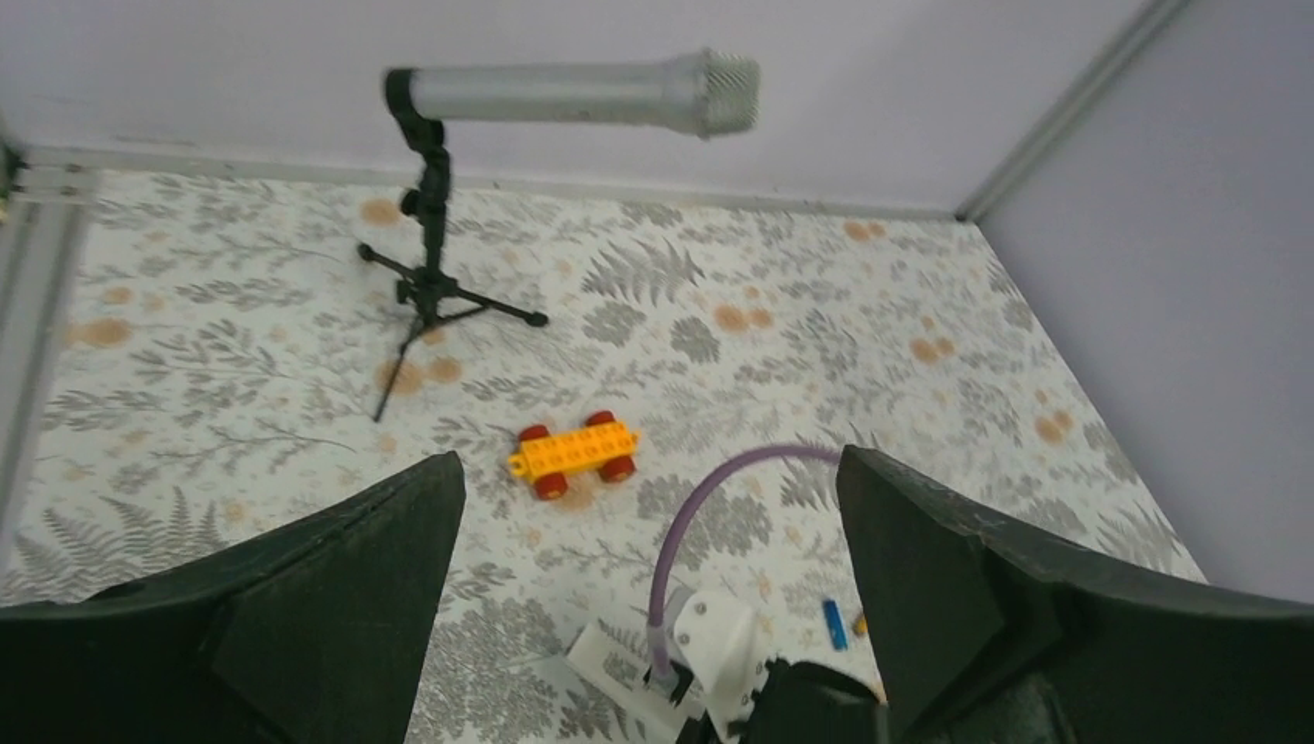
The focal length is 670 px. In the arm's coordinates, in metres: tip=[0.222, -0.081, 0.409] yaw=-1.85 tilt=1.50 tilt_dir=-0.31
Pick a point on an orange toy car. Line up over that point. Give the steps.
Orange toy car: pixel (595, 448)
Going straight down, the gripper lands at: (477, 725)
Error right in the picture ≈ 0.065 m
Error up in the picture ≈ 0.214 m
Picture right, in the arm's axes = (cos(yaw), sin(yaw)) = (cos(-1.85), sin(-1.85)) = (-0.276, -0.961)
Picture up, in the arm's axes = (-sin(yaw), cos(yaw)) = (0.961, -0.276)
Move = error right * picture right + error up * picture up = 0.065 * (-0.276, -0.961) + 0.214 * (0.961, -0.276) = (0.188, -0.122) m
Target = tip + move = (0.222, -0.081) + (0.188, -0.122) = (0.410, -0.203) m
Length of the move = sqrt(0.188^2 + (-0.122)^2) = 0.224 m
Lined up before the move (within 0.02 m)? 0.224 >= 0.02, so no
